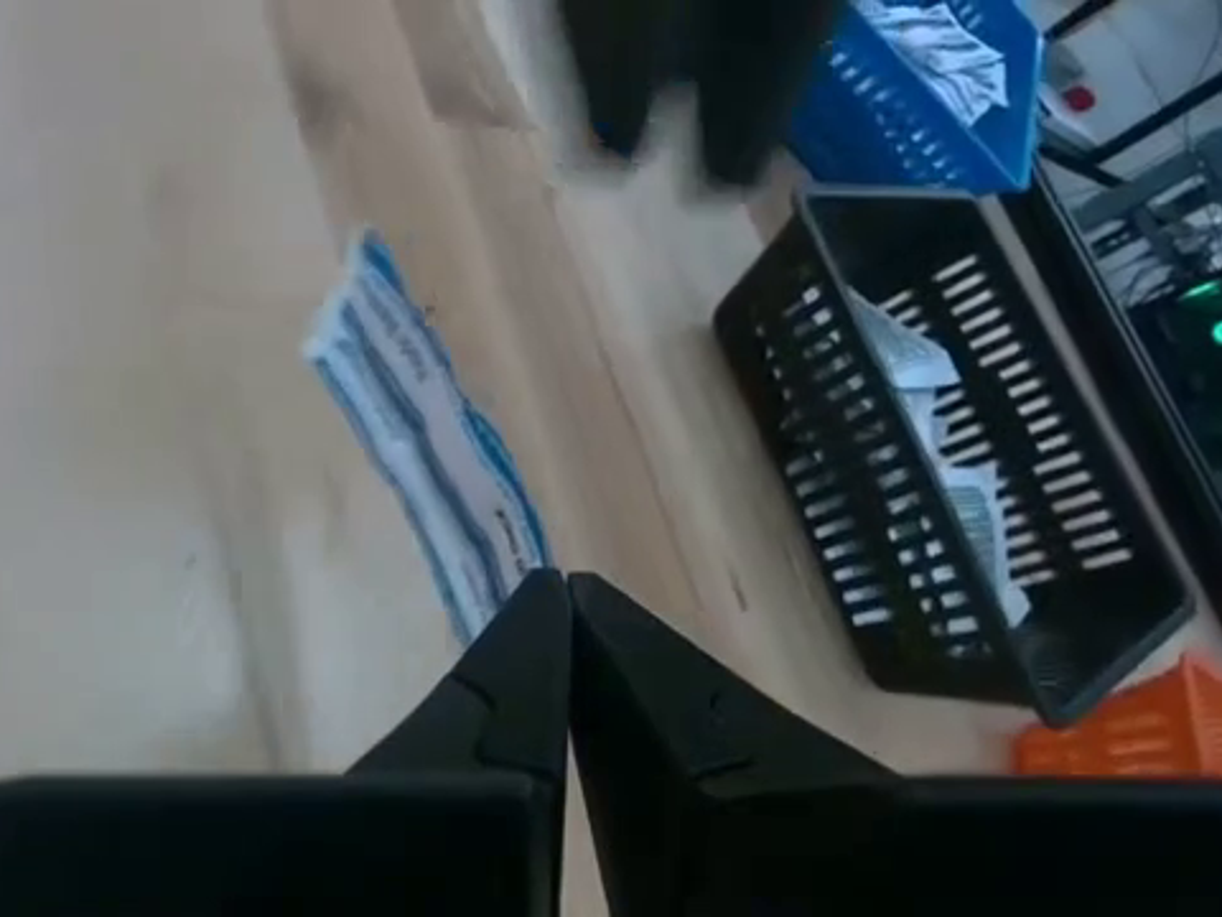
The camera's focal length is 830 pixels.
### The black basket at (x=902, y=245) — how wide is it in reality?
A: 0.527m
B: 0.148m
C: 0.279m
B

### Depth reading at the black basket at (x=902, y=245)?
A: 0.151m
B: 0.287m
B

